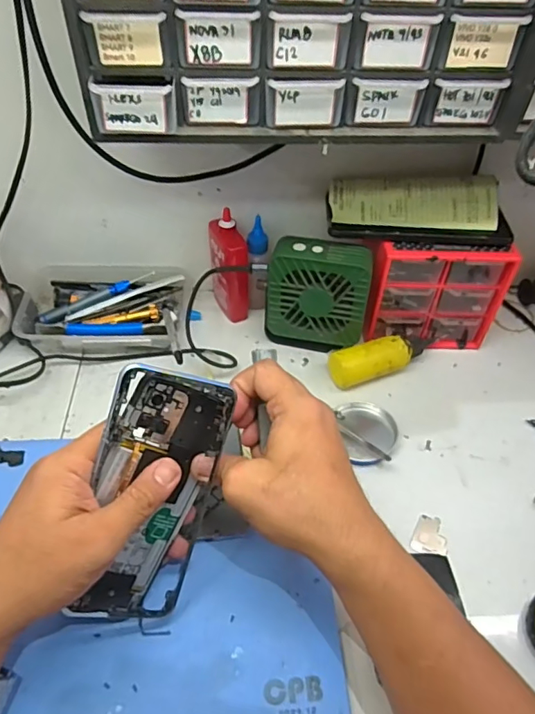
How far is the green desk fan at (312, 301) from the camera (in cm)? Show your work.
Endpoints: (318, 239), (318, 351)
True size ≈ 11.4 cm
Size in the image = 351 - 239 = 112 px
Focal length ≈ 510 px
Depth = focal length · true size / size in the image = 510 · 11.4 / 112 = 51.9 cm
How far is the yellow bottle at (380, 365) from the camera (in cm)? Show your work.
Endpoints: (328, 372), (433, 341)
True size ≈ 11.2 cm
Size in the image = √((433 - 328)² + (372 - 341)²) = 109 px
Depth = focal length · true size / size in the image = 510 · 11.2 / 109 = 52.4 cm
